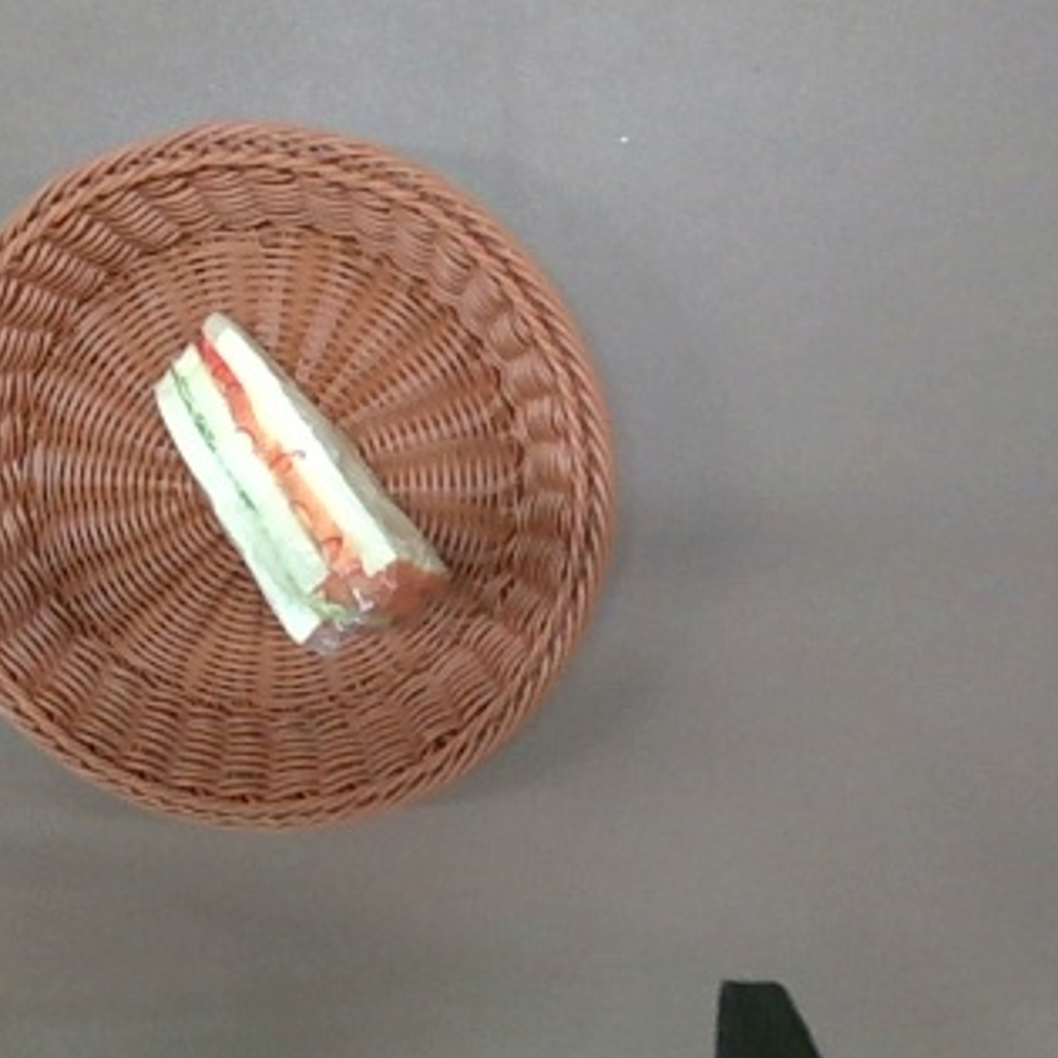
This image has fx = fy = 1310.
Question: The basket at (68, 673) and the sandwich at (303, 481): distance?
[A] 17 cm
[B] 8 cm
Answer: [A]

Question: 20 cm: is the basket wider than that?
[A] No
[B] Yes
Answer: [B]

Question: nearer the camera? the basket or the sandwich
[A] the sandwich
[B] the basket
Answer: [A]

